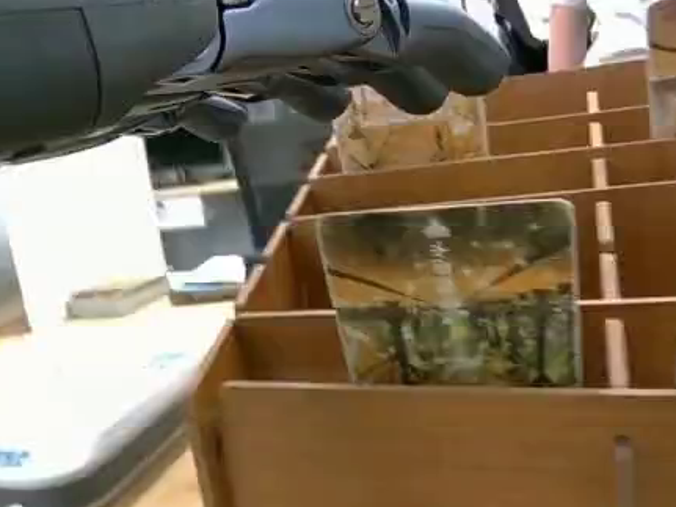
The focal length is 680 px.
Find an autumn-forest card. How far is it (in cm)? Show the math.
Pixel: (450, 277)
Edge pixels: (333, 300), (576, 292)
Apparent size = sqrt((576 - 333)^2 + (300 - 292)^2) = 243 px
Physical size ≈ 5.2 cm
Distance = focal length * physical size / apparent size = 680 * 5.2 / 243 = 14.6 cm
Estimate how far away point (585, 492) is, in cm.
14.1
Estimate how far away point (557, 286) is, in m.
0.14
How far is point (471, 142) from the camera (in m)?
0.23
